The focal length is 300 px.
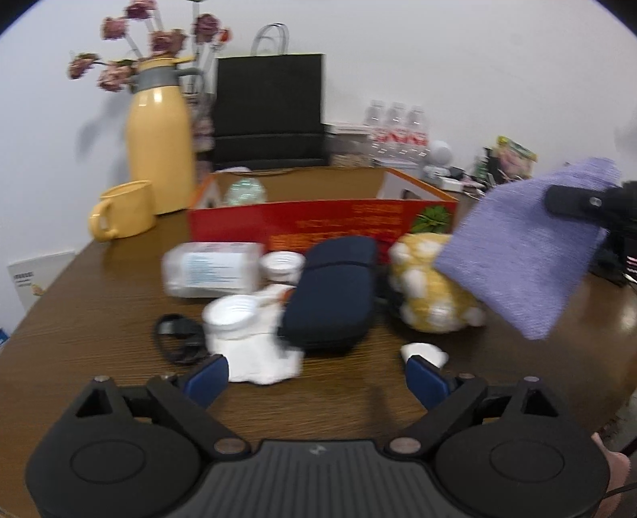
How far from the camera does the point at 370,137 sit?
0.654 m

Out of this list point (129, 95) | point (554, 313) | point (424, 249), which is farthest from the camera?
point (129, 95)

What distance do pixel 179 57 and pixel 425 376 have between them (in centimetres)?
85.2

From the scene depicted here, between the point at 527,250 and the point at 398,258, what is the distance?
0.108 m

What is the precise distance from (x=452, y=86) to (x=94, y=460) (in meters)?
1.003

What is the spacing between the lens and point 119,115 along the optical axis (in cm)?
61.7

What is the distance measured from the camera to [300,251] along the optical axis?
13.07 inches

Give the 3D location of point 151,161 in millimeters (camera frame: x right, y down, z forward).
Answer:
(-298, -183, 457)

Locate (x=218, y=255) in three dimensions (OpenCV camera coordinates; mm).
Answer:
(-85, -4, 242)

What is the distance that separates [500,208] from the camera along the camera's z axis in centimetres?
17.2

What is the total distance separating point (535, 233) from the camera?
0.496ft

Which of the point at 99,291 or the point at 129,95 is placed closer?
the point at 99,291

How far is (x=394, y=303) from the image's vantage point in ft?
0.777

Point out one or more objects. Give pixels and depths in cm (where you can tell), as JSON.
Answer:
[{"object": "black cord", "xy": [178, 335]}, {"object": "pale green ball", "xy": [246, 193], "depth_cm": 43.0}, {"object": "white cloth", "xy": [262, 351], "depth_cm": 19.7}, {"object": "black paper bag", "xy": [270, 111], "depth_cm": 61.2}, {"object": "clear plastic box", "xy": [214, 271]}, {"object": "dark blue case", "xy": [334, 295], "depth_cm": 20.6}]

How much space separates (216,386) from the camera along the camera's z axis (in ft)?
0.391

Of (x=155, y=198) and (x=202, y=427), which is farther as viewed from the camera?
(x=155, y=198)

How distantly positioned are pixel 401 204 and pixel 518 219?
0.176 m

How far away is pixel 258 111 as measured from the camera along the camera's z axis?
0.609 meters
